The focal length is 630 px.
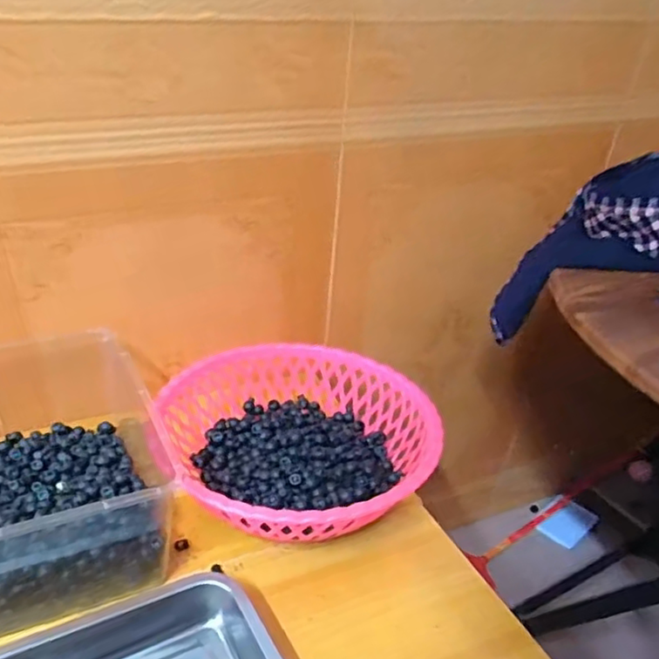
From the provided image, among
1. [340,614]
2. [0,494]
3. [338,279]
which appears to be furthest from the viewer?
[338,279]

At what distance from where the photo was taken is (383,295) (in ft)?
3.21

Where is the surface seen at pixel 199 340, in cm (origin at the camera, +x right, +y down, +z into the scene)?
(-17.1, 1.7, 82.2)

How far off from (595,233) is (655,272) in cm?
8.5

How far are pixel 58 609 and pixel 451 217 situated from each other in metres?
0.72

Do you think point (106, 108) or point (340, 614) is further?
point (106, 108)

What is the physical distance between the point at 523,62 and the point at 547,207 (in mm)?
261

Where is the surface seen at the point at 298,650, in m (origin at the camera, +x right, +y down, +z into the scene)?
(-0.027, 0.285, 0.518)

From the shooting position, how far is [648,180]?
735 millimetres

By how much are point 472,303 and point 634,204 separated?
11.90 inches

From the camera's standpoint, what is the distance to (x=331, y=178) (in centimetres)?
79.7

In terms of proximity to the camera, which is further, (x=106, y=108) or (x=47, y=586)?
(x=106, y=108)

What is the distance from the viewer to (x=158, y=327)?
0.79 metres

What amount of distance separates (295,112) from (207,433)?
1.210 ft

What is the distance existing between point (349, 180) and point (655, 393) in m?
0.50

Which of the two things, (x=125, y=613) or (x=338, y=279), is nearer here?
(x=125, y=613)

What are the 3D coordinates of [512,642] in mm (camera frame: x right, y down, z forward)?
(169, 287, 546)

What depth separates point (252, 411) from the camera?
770 mm

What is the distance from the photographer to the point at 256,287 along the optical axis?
82.2 centimetres

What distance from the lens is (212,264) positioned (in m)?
0.79

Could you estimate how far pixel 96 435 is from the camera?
726mm

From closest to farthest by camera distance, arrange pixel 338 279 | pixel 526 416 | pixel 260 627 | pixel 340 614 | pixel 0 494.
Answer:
pixel 260 627, pixel 340 614, pixel 0 494, pixel 338 279, pixel 526 416

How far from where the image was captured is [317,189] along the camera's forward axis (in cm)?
79.4
